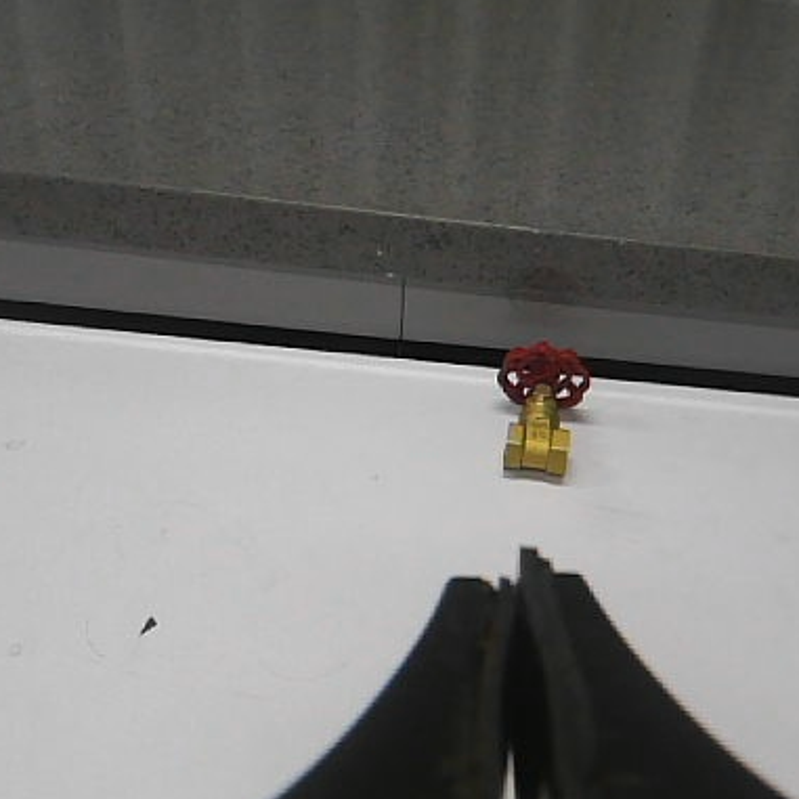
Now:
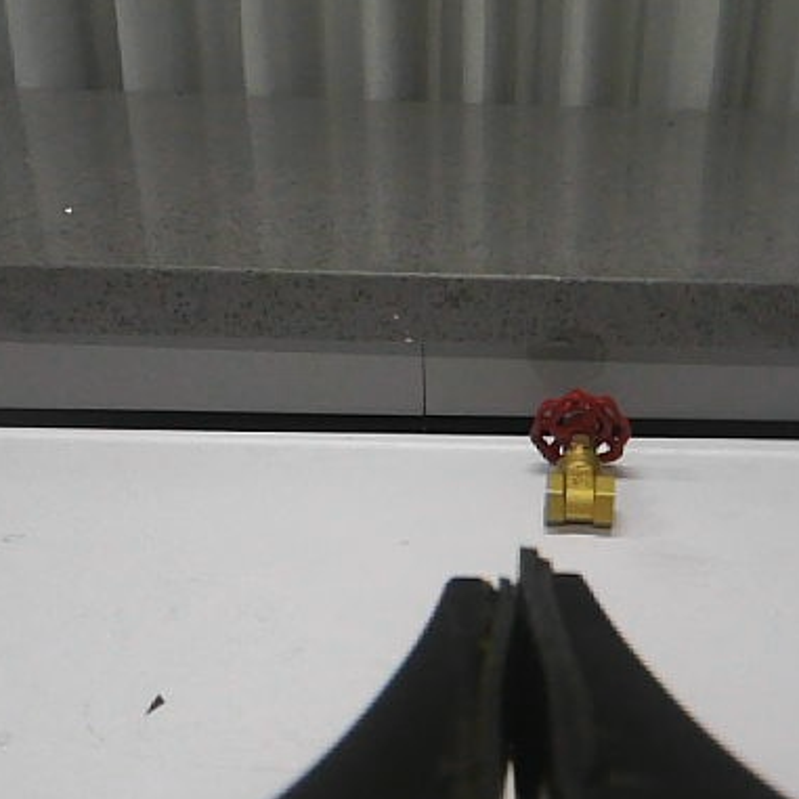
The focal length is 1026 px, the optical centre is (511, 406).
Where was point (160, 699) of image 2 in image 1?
[152, 621]
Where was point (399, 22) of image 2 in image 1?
out of view
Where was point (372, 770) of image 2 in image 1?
on the gripper
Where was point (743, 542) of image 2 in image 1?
[678, 498]
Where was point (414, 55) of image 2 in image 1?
out of view
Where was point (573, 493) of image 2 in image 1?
[531, 444]
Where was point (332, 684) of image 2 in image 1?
[303, 619]
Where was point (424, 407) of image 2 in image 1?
[400, 332]
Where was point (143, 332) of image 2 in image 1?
[135, 245]
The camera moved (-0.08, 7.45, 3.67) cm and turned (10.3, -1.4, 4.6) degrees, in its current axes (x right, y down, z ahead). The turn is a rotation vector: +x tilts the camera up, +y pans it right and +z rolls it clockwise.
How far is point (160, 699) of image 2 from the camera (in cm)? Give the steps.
Same point in image 1: (152, 621)
Lens distortion: small
With the camera's turn undone = (152, 621) rotated by (-10.3, 1.4, -4.6) degrees = (187, 850)
Shift in y = 850 - 699 = 151 px
Pixels from centre = 850 - 406 = 444 px
Depth = (focal length × move down - pixels from centre × move ahead) / shift = (1026 × 7.45 - 444 × 3.67) / 151 = (7643.7 - 1629.48) / 151 = 6014.22 / 151 = 39.8 cm
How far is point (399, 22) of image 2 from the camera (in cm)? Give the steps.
Same point in image 1: out of view, so can't triangulate
Estimated depth ≈ 109.0 cm
